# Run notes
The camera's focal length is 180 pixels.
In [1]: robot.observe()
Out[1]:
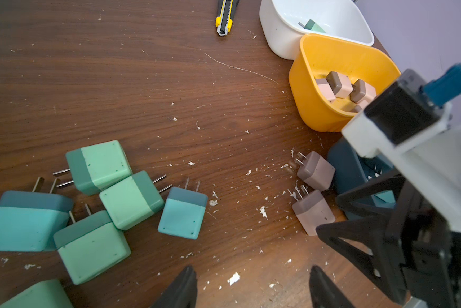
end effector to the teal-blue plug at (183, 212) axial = 86 mm
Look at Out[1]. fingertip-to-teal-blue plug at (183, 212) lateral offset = left by 71 mm
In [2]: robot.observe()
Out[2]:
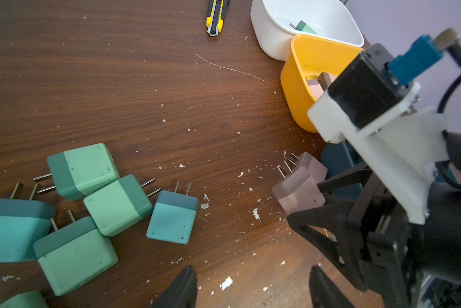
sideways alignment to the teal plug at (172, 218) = left by 80 mm
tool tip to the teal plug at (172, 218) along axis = 79 mm
